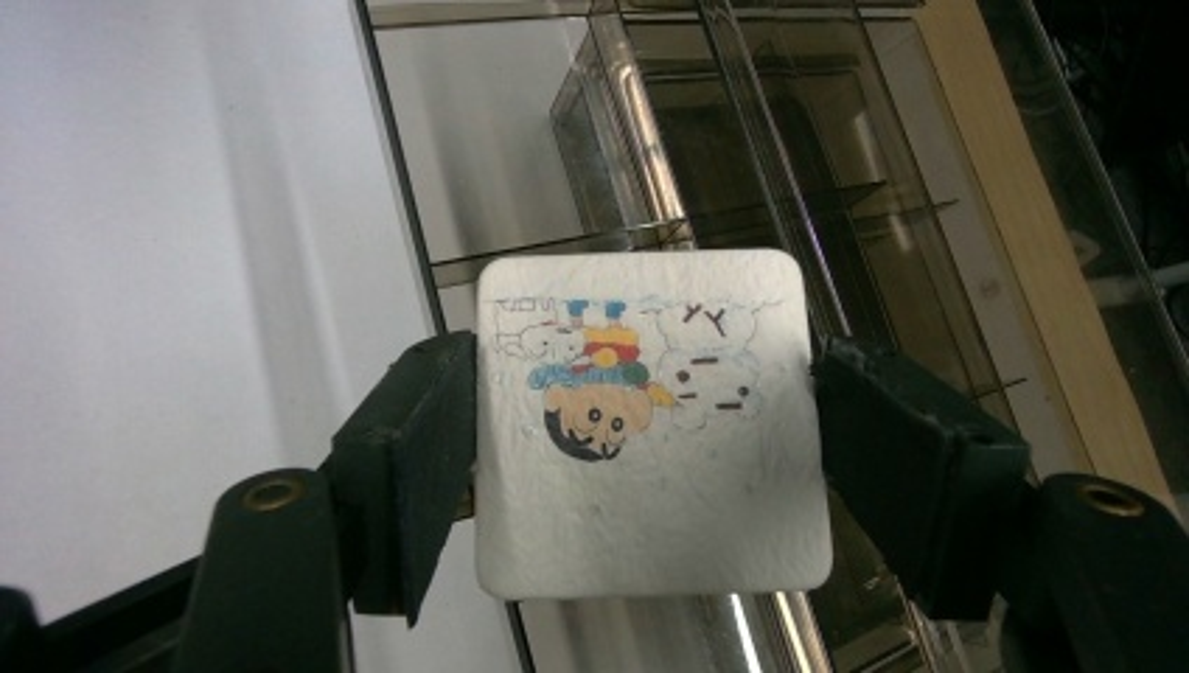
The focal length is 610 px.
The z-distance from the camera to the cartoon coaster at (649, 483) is 9.0cm.
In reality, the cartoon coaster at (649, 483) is 5.1cm wide.
